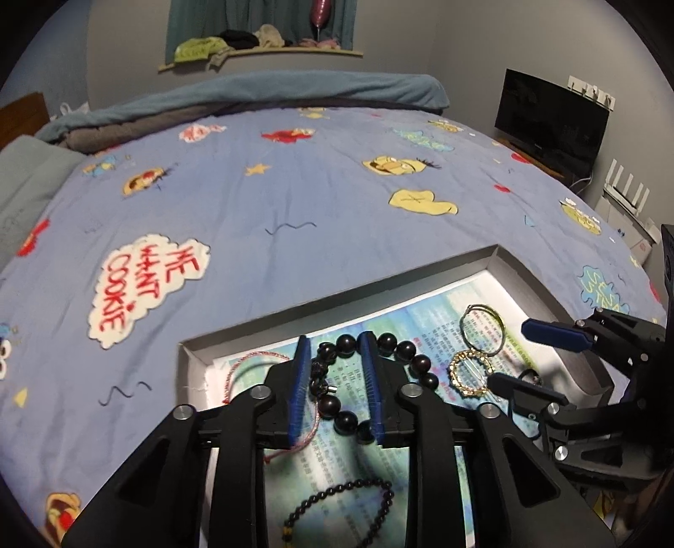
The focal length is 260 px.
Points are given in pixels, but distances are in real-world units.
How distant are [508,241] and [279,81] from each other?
0.95m

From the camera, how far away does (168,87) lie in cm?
122.9

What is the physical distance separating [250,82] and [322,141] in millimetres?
558

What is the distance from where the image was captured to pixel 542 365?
0.542 ft

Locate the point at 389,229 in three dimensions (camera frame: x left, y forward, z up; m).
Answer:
(-0.060, 0.288, 0.057)

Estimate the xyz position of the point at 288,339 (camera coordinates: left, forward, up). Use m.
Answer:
(0.035, 0.185, -0.045)

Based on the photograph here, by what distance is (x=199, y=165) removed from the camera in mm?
416

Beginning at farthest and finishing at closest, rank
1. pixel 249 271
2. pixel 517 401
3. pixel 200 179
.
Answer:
pixel 200 179
pixel 249 271
pixel 517 401

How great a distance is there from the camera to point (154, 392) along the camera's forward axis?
0.14 metres

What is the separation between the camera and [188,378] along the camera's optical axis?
142mm

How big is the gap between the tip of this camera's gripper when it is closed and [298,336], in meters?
0.06

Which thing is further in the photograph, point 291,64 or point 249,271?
point 291,64

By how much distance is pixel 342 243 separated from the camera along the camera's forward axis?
0.27m

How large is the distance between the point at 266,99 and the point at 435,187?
76.5 centimetres

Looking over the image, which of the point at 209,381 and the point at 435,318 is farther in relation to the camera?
the point at 435,318

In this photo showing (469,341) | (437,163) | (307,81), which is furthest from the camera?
(307,81)

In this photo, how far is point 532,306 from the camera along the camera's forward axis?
19.7 cm

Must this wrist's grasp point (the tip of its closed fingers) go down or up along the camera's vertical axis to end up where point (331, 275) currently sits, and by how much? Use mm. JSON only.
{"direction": "up", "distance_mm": 38}

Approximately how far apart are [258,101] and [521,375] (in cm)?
103.9

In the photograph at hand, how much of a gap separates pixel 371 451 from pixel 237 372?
10.5 cm

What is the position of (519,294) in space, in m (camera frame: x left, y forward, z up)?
(-0.180, 0.211, -0.016)

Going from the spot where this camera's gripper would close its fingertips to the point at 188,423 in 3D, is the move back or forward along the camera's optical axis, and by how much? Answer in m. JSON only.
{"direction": "back", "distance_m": 0.071}

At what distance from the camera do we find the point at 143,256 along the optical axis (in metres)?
0.24

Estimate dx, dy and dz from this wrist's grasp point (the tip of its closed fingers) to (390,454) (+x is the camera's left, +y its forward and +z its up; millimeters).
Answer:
(-33, 1, -74)

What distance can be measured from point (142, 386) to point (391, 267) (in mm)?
243

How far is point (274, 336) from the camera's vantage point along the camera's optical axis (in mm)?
178
